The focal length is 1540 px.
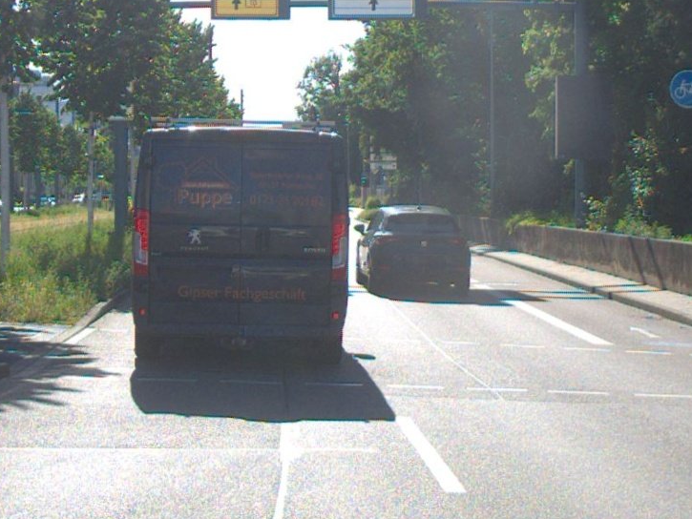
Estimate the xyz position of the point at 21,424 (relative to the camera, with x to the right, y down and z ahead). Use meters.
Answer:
(-2.20, 1.07, 10.42)

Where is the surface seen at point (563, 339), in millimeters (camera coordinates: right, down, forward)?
(2577, 899, 18567)

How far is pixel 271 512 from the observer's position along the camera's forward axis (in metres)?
7.72

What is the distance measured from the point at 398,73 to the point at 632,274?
40487 millimetres

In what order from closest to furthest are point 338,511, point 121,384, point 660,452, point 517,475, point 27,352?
point 338,511 < point 517,475 < point 660,452 < point 121,384 < point 27,352

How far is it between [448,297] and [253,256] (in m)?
12.0

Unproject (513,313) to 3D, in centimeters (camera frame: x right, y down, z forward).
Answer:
(242, 73, 2253)

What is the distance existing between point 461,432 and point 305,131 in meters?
4.06

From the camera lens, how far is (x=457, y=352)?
1656 centimetres

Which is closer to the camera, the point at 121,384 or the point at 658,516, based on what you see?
the point at 658,516

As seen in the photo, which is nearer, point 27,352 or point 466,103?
point 27,352

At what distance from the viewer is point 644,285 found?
91.1 ft

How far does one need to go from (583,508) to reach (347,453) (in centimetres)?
203

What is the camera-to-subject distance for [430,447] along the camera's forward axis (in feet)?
32.7

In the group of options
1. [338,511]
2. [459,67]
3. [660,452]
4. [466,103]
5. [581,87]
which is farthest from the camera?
[466,103]

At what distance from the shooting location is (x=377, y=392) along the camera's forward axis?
41.4 feet

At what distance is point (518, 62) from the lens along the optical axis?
2131 inches

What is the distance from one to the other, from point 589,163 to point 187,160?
31.9 meters

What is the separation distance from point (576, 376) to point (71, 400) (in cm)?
510

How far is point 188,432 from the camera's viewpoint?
33.8 feet

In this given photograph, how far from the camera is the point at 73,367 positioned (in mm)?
14045

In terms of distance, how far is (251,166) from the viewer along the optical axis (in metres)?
13.8

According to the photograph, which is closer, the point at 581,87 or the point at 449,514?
the point at 449,514
